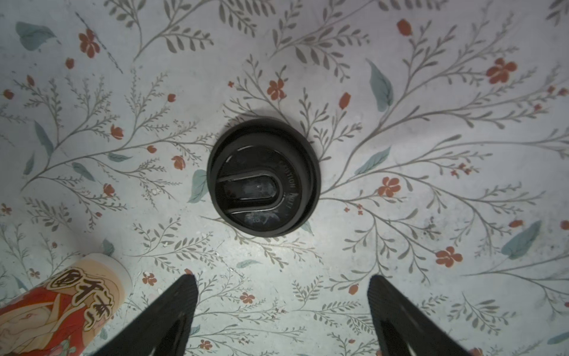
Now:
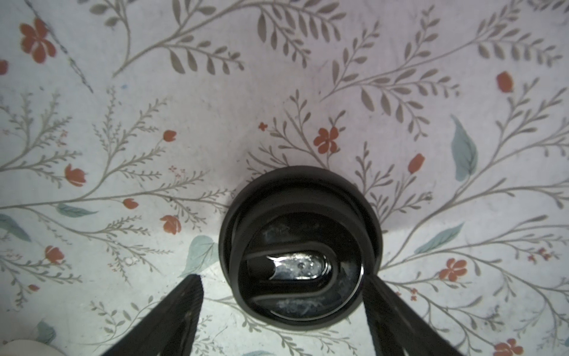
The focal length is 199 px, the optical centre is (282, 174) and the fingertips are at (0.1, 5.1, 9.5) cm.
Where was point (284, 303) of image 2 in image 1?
[251, 215]
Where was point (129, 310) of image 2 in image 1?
[157, 229]
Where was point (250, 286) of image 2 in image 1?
[227, 203]
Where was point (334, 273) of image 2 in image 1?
[280, 191]
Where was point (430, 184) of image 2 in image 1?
[358, 116]
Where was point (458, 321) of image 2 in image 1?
[400, 232]
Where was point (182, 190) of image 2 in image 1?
[183, 137]
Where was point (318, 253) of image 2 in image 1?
[269, 177]
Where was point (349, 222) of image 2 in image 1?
[284, 151]
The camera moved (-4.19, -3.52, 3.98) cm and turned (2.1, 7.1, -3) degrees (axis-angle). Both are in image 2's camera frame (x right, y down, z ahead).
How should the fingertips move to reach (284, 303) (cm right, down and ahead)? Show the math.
In image 1: (251, 215)
Lens distortion: small
Without the rotation = (251, 215) rotated by (-2.1, -7.1, 3) degrees = (222, 222)
Shift in y = 222 - 303 = -81 px
Pixels from centre = 222 - 174 = 48 px
Depth = (focal length · move down - pixels from centre · move ahead) / shift = (199 · (-3.52) - 48 · 3.98) / (-81) = (-700.48 - 191.04) / (-81) = -891.52 / (-81) = 11.0 cm
Right of the camera ≈ 0.1 cm
Down from the camera ≈ 6.7 cm
From the fingertips = (right, down, depth) - fingertips = (0.1, 6.7, 11.0) - (0.1, 5.1, 9.5) = (0.0, 1.6, 1.5) cm
If I closed now, would that point be between the fingertips? no
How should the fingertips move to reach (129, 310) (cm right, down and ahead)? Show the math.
In image 1: (157, 229)
Lens distortion: small
Without the rotation = (157, 229) rotated by (-2.1, -7.1, 3) degrees = (114, 235)
Shift in y = 235 - 310 = -75 px
Pixels from centre = 235 - 174 = 61 px
Depth = (focal length · move down - pixels from centre · move ahead) / shift = (199 · (-3.52) - 61 · 3.98) / (-75) = (-700.48 - 242.78) / (-75) = -943.26 / (-75) = 12.6 cm
Right of the camera ≈ -9.7 cm
Down from the camera ≈ 8.1 cm
From the fingertips = (right, down, depth) - fingertips = (-9.7, 8.1, 12.6) - (0.1, 5.1, 9.5) = (-9.8, 3.0, 3.1) cm
If I closed now, would that point be between the fingertips? no
